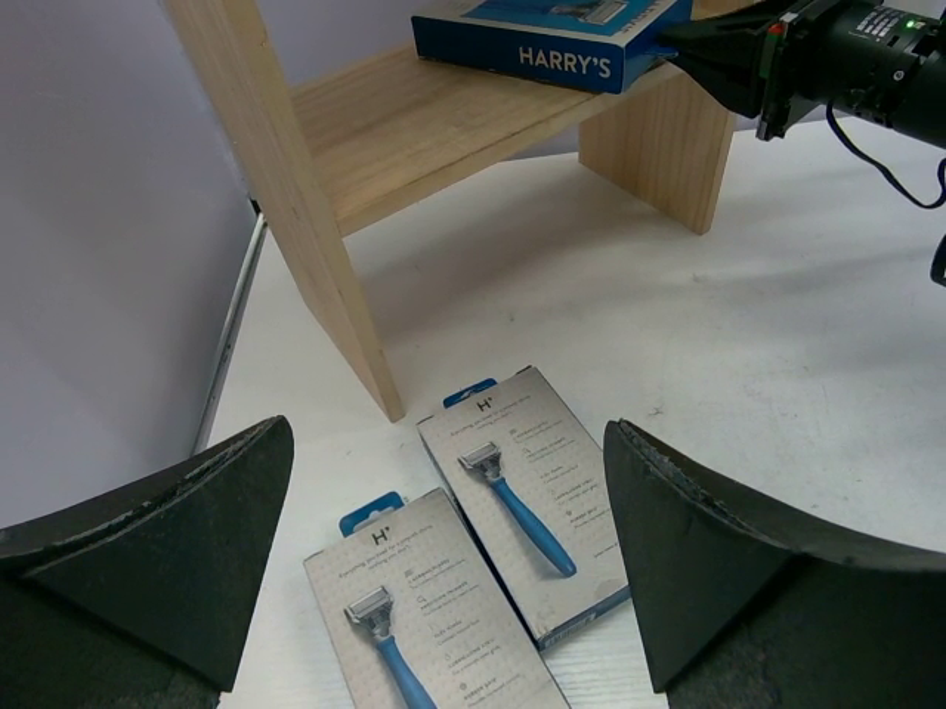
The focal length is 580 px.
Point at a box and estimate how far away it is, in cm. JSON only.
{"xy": [553, 466], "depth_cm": 43.0}
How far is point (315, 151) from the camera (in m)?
0.410
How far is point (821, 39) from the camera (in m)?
0.341
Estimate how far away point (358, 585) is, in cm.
39.2
